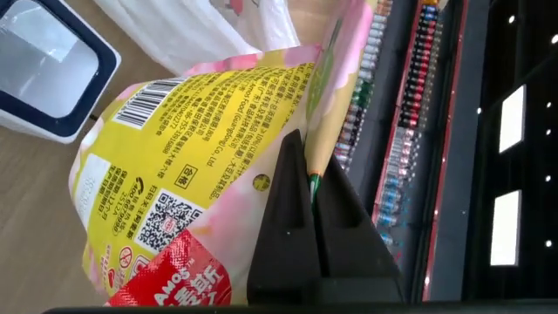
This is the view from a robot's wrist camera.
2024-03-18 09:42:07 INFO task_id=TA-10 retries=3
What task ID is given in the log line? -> The task ID is TA-10.
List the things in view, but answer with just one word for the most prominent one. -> Bag
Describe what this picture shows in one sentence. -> A black gripper holds the edge of a yellow and pink snack package with a barcode and a QR code on it, with rows of colourful goods in the background.
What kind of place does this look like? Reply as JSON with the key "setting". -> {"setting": "store"}
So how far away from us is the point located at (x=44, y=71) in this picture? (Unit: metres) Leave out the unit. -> 0.203
